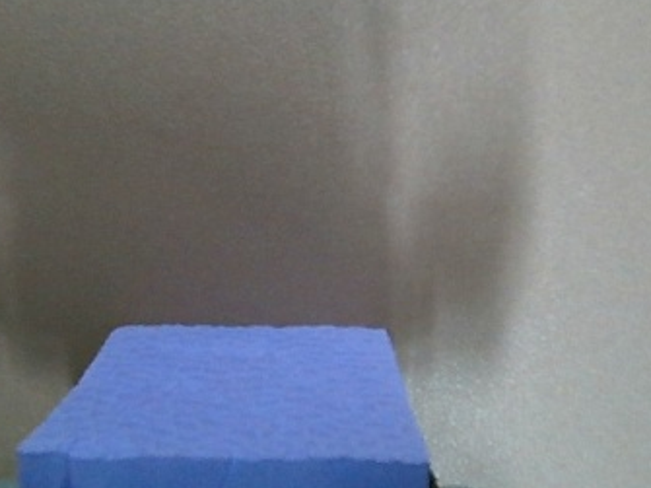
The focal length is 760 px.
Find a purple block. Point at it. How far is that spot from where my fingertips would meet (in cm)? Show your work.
Where the fingertips would meet: pixel (244, 469), depth ≈ 16.4 cm
Purple block: pixel (228, 479), depth ≈ 10.6 cm
Ahead = object depth − fingertip depth = 10.6 − 16.4 = -5.8 cm
Right of the fingertips ≈ 0.1 cm
Down from the fingertips ≈ -2.1 cm
Total distance = √(ahead² + right² + down²) = √((-5.8)² + 0.1² + (-2.1)²) = 6.2 cm
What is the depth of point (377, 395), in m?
0.127
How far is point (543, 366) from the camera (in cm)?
16.3
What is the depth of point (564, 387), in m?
0.164
